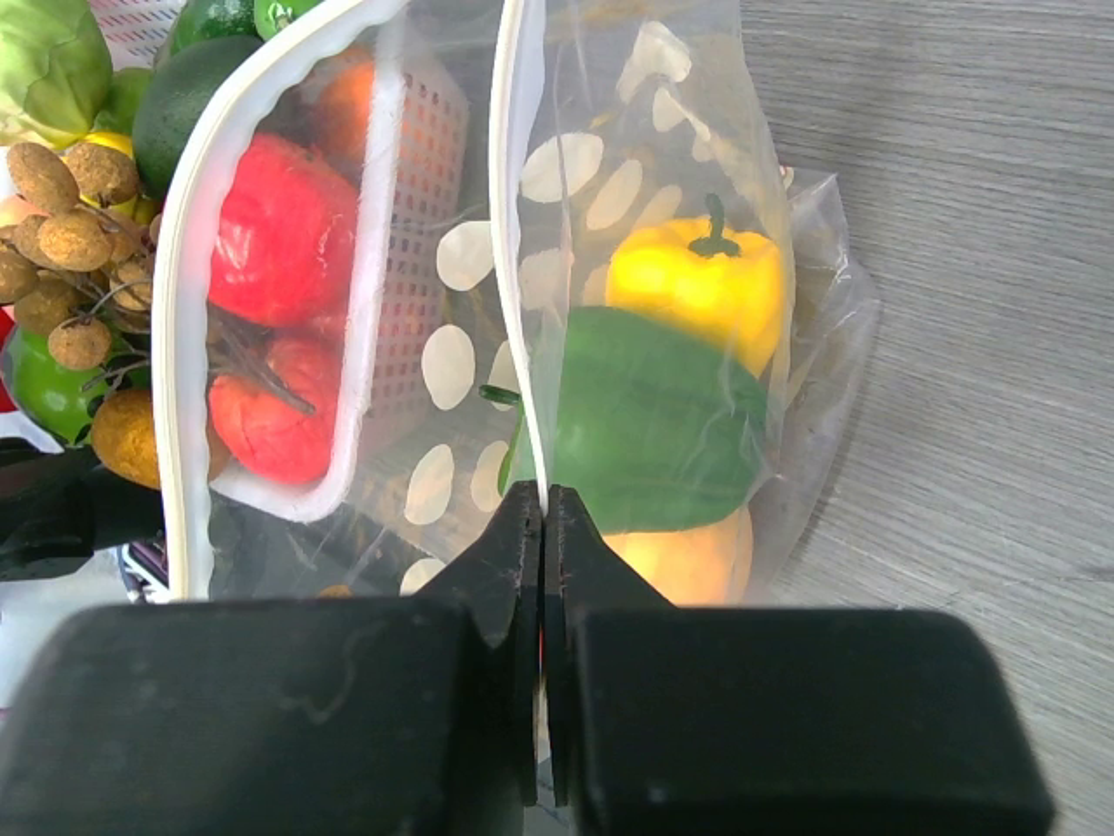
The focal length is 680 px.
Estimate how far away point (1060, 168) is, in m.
0.26
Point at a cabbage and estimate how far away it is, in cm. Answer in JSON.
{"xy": [56, 61], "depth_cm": 35.5}
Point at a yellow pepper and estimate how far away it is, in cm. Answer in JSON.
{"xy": [714, 286], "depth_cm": 25.1}
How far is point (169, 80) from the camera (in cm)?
29.9
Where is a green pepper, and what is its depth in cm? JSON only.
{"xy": [658, 439], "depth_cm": 23.5}
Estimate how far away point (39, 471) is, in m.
0.44
